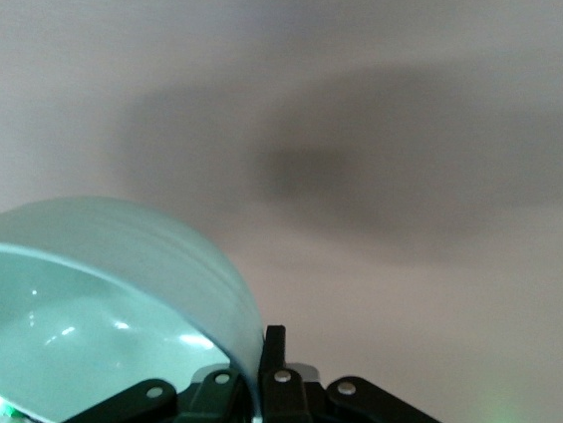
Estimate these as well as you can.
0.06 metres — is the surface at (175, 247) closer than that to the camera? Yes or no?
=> No.
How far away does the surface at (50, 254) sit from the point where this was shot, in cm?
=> The camera is 10.0 centimetres from the surface at (50, 254).
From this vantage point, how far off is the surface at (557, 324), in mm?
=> Close to 269 millimetres.
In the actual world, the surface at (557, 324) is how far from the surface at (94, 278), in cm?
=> Looks like 30.0 centimetres.
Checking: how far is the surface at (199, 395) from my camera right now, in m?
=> About 0.109 metres.
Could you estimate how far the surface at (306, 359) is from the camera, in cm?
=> It's roughly 40.4 centimetres from the lens.
